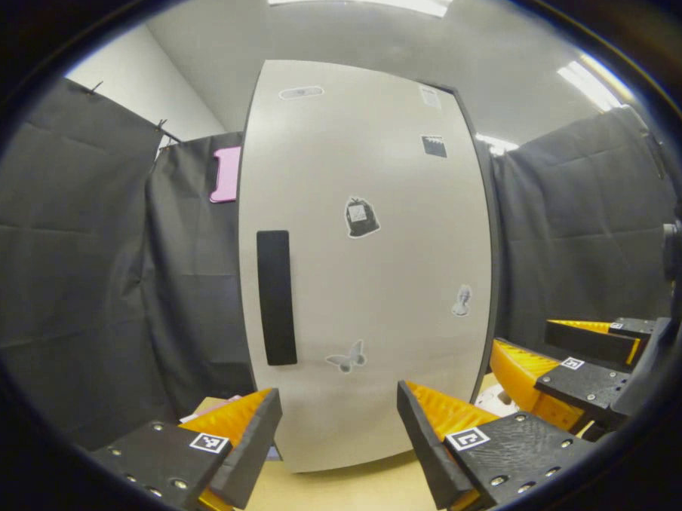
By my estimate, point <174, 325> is 74.5 cm from the camera.
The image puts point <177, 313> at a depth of 75.8 cm.
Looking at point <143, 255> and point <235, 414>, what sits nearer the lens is point <235, 414>.
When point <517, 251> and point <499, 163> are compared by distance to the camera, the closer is point <517, 251>.
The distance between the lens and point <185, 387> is 70.8 cm.
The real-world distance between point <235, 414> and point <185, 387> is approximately 100.2 cm.
